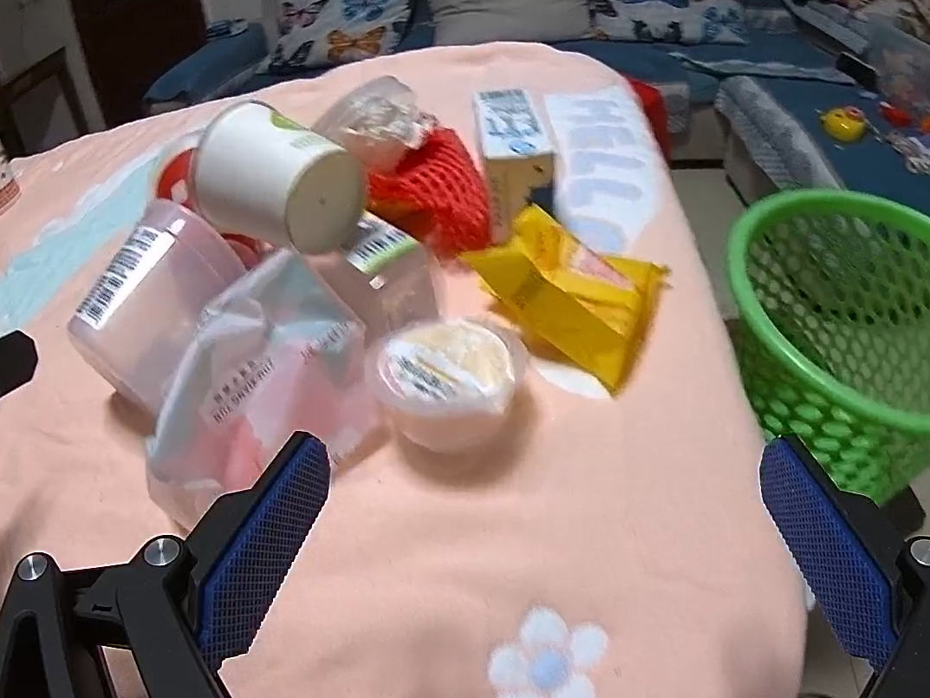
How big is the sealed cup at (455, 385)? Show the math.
Physical size ≈ 5.8 cm
Edge pixels: (374, 371), (515, 397)
Size in the image = √((515 - 374)² + (397 - 371)²) = 143 px
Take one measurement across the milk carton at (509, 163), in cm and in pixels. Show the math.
Physical size ≈ 4.1 cm
Edge pixels: (482, 167), (554, 158)
Size in the image = √((554 - 482)² + (167 - 158)²) = 73 px
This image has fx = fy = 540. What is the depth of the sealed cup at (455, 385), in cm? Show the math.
Depth = focal length × physical size / size in the image = 540 × 5.8 / 143 = 21.9 cm
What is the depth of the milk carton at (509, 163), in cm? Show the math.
Depth = focal length × physical size / size in the image = 540 × 4.1 / 73 = 30.3 cm
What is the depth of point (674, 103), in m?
1.515
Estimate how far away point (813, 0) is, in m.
1.747
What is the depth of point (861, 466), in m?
0.312
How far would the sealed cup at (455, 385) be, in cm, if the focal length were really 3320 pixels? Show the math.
Depth = focal length × physical size / size in the image = 3320 × 5.8 / 143 = 134.7 cm
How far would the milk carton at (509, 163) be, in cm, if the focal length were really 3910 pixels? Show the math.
Depth = focal length × physical size / size in the image = 3910 × 4.1 / 73 = 219.6 cm
